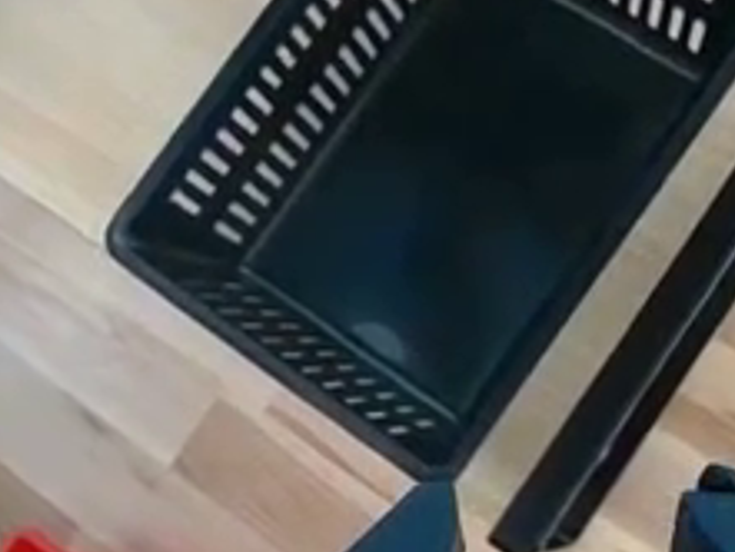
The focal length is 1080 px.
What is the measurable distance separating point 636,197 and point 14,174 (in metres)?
0.206

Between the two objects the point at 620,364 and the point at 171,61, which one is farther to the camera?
the point at 171,61

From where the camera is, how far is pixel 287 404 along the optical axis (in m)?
0.479

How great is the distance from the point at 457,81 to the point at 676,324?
0.104m

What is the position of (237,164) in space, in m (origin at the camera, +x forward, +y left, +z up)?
(0.307, 0.035, 0.031)

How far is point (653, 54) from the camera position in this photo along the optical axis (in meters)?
0.317

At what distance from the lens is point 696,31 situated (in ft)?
0.985

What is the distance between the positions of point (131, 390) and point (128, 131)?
0.568ft

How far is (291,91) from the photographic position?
0.309 metres

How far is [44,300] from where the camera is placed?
20.23 inches

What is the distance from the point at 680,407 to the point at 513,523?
19.7 cm

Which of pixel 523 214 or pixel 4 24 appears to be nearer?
pixel 523 214

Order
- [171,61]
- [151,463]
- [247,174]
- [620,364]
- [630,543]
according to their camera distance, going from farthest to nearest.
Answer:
1. [151,463]
2. [630,543]
3. [171,61]
4. [247,174]
5. [620,364]

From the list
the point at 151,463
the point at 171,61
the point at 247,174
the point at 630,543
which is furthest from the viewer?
the point at 151,463

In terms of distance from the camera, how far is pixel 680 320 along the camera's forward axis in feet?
0.908

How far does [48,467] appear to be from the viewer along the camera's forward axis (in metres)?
0.495

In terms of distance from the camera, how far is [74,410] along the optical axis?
49.9cm

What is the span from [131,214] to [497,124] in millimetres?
110

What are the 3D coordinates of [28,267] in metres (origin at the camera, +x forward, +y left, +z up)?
(0.520, 0.157, 0.003)

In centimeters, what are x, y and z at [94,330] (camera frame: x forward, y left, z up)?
(50.5, 12.3, -2.6)

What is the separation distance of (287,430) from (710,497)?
38.6cm

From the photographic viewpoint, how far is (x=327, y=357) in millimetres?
301

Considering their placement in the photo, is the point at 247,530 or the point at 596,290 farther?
the point at 247,530
